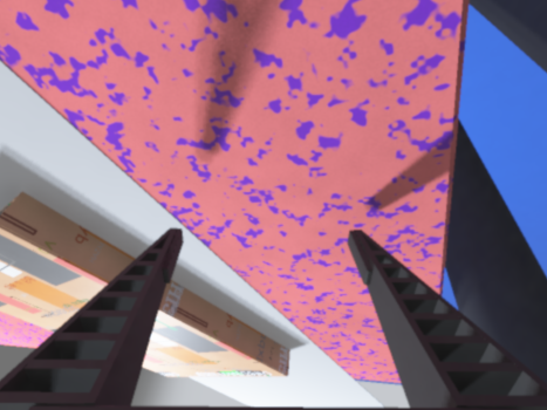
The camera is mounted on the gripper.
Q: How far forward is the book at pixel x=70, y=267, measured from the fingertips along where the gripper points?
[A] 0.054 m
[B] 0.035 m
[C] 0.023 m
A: [C] 0.023 m
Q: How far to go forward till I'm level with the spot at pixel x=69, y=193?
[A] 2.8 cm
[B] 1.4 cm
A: [A] 2.8 cm
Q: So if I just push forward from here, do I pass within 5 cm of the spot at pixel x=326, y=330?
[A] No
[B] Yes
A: [A] No
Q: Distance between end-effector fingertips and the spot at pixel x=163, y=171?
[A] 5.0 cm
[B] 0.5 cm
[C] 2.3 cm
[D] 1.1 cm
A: [A] 5.0 cm
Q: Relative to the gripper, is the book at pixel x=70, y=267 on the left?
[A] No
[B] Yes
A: [B] Yes
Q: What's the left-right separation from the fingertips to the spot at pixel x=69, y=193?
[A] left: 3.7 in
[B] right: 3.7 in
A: [A] left: 3.7 in
